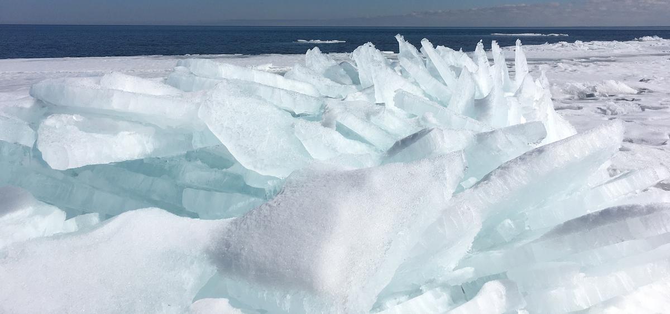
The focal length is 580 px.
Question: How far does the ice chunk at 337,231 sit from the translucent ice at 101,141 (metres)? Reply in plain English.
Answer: 1.29 m

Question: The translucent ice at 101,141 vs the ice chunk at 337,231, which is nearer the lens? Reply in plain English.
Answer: Looks like the ice chunk.

